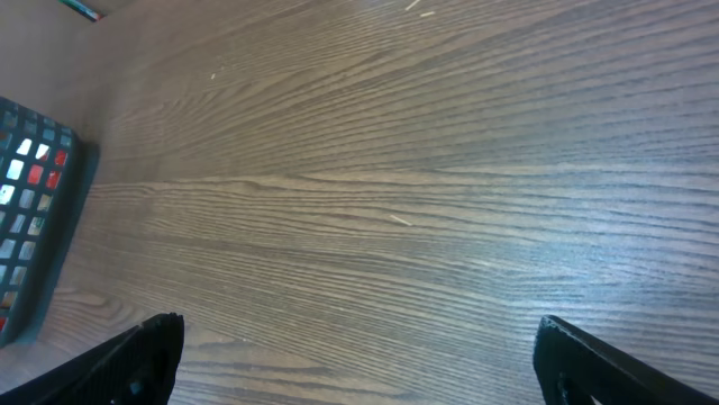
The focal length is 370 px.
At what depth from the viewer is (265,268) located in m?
0.352

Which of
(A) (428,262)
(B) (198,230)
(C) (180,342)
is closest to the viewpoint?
(C) (180,342)

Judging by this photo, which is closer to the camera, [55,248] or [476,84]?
[476,84]

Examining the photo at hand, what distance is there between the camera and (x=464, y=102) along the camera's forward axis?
291mm

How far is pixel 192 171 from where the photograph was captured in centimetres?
45.6

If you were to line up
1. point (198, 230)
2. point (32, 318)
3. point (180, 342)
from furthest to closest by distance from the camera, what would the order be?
point (32, 318), point (198, 230), point (180, 342)

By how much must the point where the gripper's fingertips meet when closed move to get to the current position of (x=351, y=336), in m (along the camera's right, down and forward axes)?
(-0.004, 0.072, 0.192)

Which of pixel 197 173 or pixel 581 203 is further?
pixel 197 173

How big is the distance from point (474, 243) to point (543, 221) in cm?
4.7

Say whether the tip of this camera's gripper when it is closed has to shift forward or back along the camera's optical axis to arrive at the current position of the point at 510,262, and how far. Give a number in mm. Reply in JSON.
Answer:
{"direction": "forward", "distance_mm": 148}

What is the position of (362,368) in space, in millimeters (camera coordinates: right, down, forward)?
(5, 127, 275)

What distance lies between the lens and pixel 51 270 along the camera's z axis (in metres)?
0.565

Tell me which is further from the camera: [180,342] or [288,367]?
[288,367]

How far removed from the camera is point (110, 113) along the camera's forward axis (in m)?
0.632

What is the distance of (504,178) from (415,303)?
11.1 centimetres

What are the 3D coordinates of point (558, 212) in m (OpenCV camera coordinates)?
(0.132, 0.007, 0.236)

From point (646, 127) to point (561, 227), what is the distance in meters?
0.079

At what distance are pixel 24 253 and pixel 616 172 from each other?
0.727 metres

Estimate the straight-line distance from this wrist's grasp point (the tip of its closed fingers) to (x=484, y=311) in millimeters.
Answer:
175

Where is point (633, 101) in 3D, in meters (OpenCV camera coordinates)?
(0.177, -0.063, 0.231)

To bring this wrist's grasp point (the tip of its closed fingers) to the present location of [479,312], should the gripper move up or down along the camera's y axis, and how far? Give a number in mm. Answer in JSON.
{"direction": "down", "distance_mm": 40}

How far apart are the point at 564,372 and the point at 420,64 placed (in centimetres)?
28.9

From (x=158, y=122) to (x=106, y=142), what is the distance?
0.152 meters

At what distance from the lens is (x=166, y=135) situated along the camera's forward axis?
1.685 feet

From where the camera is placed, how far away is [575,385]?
3.08 inches

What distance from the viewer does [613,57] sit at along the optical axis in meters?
0.243

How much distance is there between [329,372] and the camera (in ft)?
0.945
